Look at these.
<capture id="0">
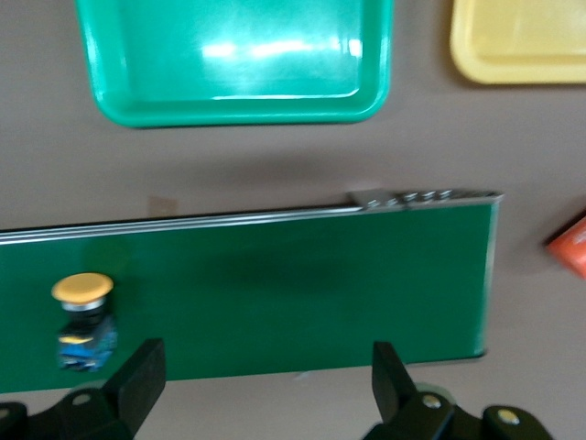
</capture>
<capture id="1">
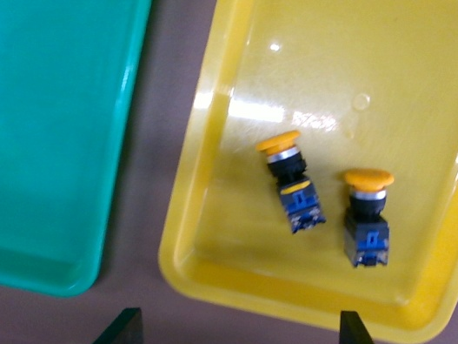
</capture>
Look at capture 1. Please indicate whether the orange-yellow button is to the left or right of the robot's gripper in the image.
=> right
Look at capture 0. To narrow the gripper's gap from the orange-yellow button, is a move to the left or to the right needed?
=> left
